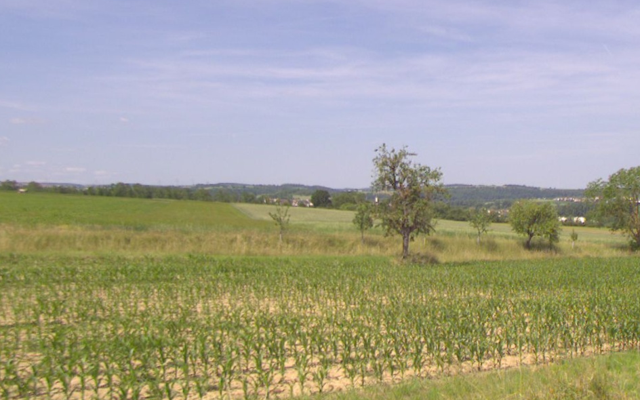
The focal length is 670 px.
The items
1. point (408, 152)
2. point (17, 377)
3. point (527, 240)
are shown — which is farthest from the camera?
point (527, 240)

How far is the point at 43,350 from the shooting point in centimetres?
1025

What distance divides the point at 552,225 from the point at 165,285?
2272 inches

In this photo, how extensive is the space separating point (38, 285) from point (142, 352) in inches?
358

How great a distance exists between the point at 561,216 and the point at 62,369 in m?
66.7

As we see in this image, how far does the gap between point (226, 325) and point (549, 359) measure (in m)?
5.88

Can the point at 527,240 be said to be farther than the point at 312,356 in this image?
Yes

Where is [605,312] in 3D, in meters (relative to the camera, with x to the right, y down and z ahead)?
(6.75, 2.54, 15.02)

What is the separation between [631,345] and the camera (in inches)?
506

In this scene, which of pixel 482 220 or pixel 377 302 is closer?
pixel 377 302

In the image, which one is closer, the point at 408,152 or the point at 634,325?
the point at 634,325

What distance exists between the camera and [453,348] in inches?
442

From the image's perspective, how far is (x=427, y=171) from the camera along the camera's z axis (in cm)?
3921

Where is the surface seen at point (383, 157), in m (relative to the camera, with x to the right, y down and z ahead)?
(3.69, -2.33, 38.32)

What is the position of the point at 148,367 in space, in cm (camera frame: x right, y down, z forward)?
(-241, 231, 996)

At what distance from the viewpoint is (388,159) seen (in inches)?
1501

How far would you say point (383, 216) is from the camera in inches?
1446

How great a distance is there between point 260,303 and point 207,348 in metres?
6.56

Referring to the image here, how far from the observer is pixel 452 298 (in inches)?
781

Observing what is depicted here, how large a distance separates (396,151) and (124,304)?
23535 mm

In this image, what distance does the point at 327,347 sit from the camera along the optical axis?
1070cm

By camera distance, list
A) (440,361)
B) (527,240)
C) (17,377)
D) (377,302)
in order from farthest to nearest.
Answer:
(527,240) → (377,302) → (440,361) → (17,377)

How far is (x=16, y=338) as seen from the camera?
11489mm
